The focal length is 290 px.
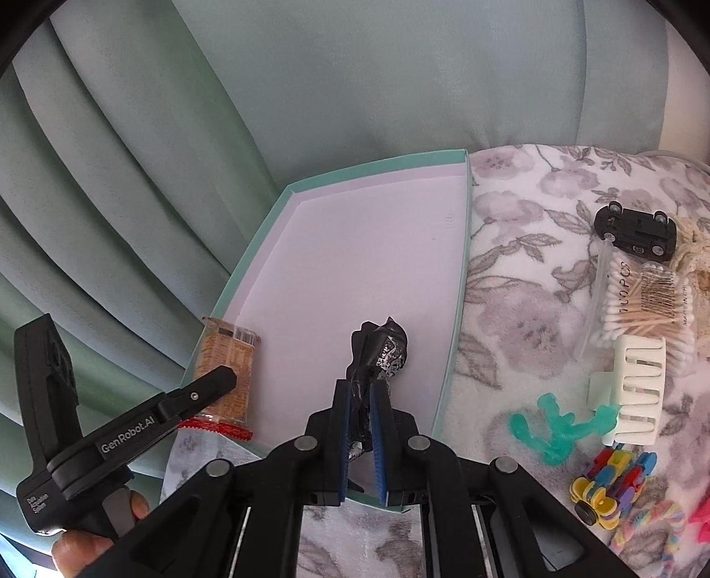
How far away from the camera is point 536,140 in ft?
0.776

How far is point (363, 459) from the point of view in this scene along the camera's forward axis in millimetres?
147

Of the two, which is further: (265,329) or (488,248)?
(265,329)

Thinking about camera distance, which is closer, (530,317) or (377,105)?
(530,317)

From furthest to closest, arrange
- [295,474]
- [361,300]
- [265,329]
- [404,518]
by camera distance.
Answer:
[265,329] > [361,300] > [404,518] > [295,474]

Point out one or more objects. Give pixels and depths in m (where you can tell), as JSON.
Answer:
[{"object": "colourful toy", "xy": [609, 478]}, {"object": "green squiggle toy", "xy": [554, 429], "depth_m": 0.094}, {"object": "floral blanket", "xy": [512, 274], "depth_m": 0.182}, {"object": "crumpled black-and-silver wrapper", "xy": [379, 355], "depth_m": 0.156}, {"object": "box", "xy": [461, 246]}]

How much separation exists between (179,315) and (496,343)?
0.315 metres

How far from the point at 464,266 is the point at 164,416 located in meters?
0.199

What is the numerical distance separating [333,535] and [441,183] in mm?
314

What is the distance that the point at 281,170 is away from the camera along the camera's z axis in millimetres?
366

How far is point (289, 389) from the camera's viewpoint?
8.16 inches

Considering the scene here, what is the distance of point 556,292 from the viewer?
0.521 ft

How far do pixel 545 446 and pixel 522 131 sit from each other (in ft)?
0.969

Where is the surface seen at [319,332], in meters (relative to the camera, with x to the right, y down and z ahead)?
(-0.029, 0.035, 0.226)

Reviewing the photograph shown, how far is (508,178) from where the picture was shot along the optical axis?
237 millimetres

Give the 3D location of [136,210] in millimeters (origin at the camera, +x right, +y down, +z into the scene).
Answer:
(-213, -83, 211)

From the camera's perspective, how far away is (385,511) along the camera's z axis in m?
0.128

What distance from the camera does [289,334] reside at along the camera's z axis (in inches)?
9.46
